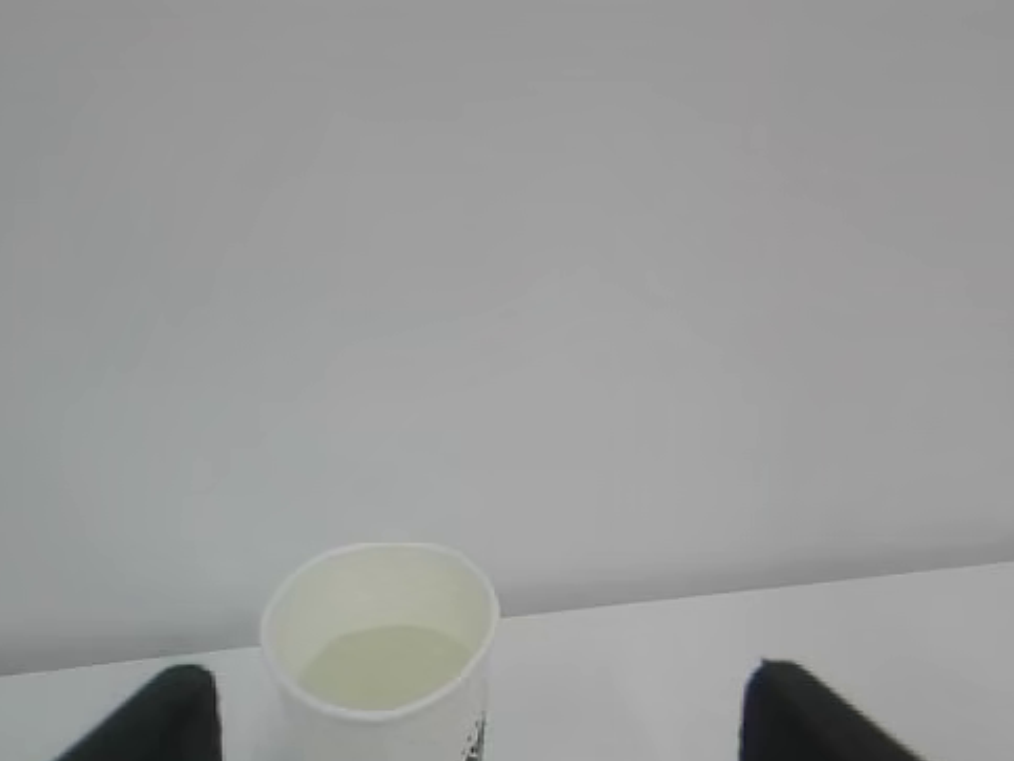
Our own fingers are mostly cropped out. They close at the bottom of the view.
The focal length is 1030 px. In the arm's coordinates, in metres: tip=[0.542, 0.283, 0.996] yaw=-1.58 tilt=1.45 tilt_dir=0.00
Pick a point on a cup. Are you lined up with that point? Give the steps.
Cup: pixel (380, 722)
Where the gripper would land if it went straight down: below the image
Error right in the image ≈ -0.028 m
Error up in the image ≈ 0.142 m
Image right, in the arm's axes = (cos(yaw), sin(yaw)) = (cos(-1.58), sin(-1.58)) = (-0.009, -1.000)
Image up, in the arm's axes = (-sin(yaw), cos(yaw)) = (1.000, -0.009)
Move = error right * image right + error up * image up = -0.028 * (-0.009, -1.000) + 0.142 * (1.000, -0.009) = (0.142, 0.027) m
Goal = tip + move = (0.542, 0.283) + (0.142, 0.027) = (0.684, 0.310) m
Length of the move = sqrt(0.142^2 + 0.027^2) = 0.145 m
Lined up (within 0.02 m)? 0.145 >= 0.02, so no
